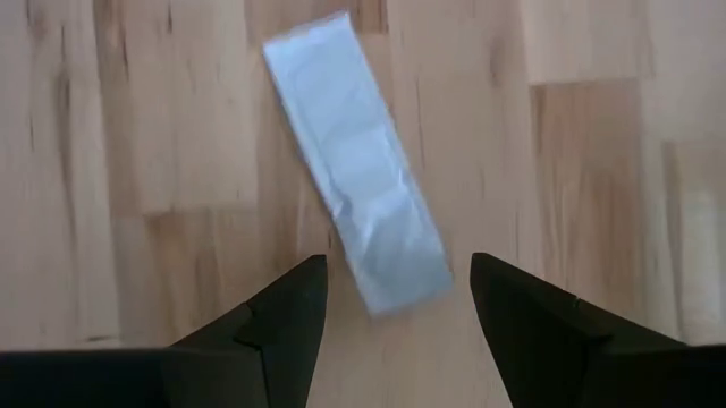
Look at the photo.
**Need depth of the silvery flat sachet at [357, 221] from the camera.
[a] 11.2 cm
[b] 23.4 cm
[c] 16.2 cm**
a

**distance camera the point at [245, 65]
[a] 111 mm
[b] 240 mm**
a

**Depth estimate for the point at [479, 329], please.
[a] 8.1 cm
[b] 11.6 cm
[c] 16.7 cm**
b

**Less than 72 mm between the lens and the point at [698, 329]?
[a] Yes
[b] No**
b

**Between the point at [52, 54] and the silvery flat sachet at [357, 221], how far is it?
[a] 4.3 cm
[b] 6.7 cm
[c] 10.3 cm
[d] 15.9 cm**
c

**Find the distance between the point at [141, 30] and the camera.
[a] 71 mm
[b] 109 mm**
b

